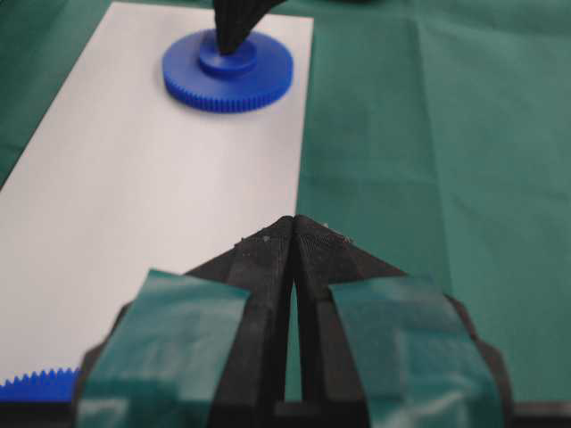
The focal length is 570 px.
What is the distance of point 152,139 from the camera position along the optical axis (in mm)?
458

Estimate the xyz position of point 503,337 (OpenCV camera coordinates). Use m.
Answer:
(0.139, 0.078, 0.345)

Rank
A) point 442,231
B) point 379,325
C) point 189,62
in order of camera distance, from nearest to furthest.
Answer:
point 379,325 < point 442,231 < point 189,62

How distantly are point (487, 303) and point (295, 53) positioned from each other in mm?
309

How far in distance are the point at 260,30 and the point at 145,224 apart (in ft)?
0.911

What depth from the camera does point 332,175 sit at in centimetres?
43.8

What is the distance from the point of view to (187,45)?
1.723 ft

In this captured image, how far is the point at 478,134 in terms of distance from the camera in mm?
479

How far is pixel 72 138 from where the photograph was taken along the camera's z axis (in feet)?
1.500

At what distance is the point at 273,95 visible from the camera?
0.490 meters

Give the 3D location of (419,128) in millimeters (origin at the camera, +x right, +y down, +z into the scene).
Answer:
(122, -69, 481)

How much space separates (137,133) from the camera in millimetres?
463

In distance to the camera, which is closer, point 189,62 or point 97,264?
point 97,264

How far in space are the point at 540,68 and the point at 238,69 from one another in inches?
11.79

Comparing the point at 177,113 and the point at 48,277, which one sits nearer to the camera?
the point at 48,277

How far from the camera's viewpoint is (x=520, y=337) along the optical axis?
34.6 cm

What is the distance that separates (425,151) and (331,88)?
109mm

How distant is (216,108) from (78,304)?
0.208 meters

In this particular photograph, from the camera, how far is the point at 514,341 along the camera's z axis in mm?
344

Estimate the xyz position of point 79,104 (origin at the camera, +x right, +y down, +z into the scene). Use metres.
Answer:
(-0.168, -0.091, 0.488)

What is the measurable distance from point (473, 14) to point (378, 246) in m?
0.364

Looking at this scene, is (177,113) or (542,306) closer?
(542,306)

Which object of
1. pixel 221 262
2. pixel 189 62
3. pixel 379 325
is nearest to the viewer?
pixel 379 325
